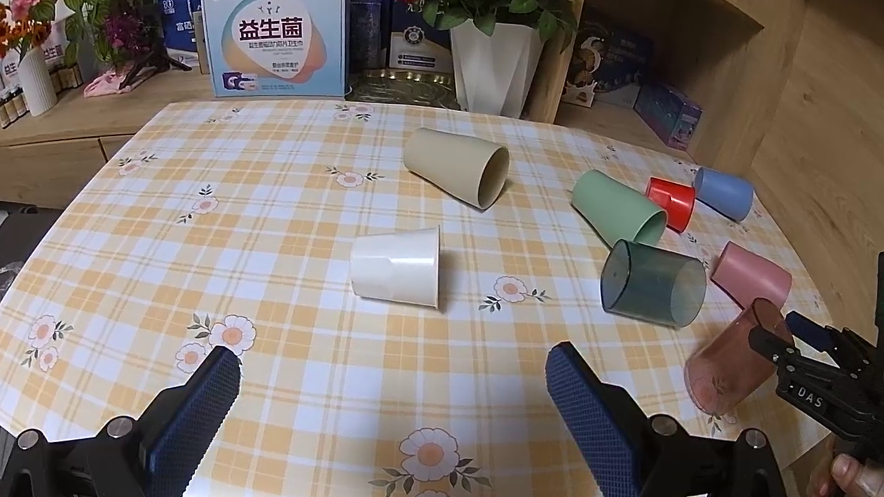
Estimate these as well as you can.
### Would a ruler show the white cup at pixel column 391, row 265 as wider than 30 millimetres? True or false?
True.

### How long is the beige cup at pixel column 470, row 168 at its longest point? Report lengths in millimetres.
Around 118 millimetres.

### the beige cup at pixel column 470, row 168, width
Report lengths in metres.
Around 0.063 metres.

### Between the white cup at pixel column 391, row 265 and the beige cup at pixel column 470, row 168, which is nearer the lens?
The white cup.

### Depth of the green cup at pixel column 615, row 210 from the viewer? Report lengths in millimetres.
Around 348 millimetres.

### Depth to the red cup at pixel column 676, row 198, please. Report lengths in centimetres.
Around 38.4 centimetres.

